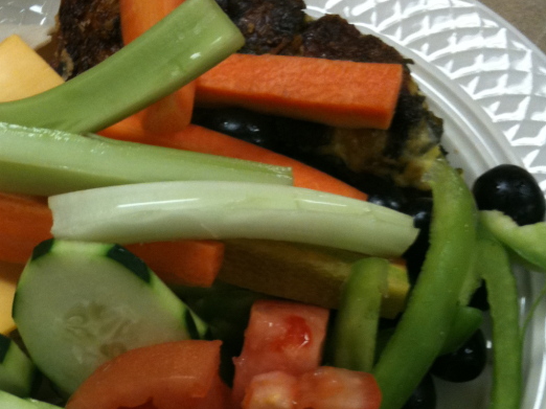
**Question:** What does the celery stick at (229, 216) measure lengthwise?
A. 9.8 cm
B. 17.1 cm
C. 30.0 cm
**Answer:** A

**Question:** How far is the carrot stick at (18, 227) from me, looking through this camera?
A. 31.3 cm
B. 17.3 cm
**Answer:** A

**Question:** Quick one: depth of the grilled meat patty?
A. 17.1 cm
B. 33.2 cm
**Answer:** B

